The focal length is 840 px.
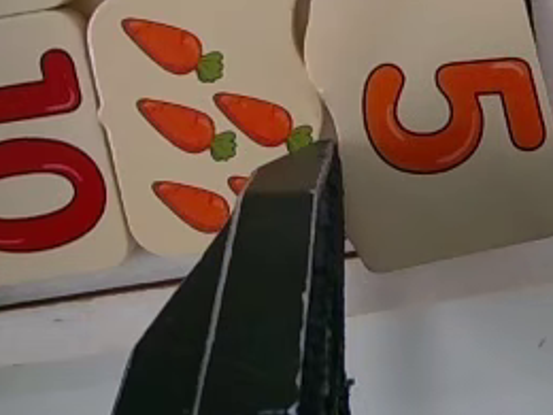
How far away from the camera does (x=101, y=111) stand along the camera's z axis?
11.3 cm

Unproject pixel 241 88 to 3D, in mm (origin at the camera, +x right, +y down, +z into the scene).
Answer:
(-4, -15, 109)

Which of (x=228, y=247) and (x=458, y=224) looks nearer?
(x=228, y=247)

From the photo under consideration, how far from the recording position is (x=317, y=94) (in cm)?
10.8

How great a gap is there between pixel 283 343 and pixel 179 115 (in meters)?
0.051

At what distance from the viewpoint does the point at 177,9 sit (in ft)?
0.352

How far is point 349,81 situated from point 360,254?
22mm

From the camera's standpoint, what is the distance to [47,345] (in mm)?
127

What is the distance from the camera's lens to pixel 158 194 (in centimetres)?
11.6

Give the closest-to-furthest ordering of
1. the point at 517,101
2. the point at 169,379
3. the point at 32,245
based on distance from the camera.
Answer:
the point at 169,379 → the point at 517,101 → the point at 32,245

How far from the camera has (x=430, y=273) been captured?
11.5cm

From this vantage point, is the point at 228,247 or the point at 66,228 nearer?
the point at 228,247

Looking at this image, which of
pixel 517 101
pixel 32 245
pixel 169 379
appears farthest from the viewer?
pixel 32 245

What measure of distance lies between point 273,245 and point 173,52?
42mm

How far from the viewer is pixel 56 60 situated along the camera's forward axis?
11.1 cm

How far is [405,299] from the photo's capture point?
4.59 inches

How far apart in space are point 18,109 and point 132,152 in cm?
1.6

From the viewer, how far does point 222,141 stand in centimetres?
11.2

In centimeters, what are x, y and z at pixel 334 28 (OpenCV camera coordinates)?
(0.7, -2.3, 10.5)

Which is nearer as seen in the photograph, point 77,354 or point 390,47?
point 390,47

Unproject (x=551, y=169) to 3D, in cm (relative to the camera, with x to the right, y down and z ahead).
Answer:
(3.3, -0.4, 9.9)

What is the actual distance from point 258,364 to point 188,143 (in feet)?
0.168
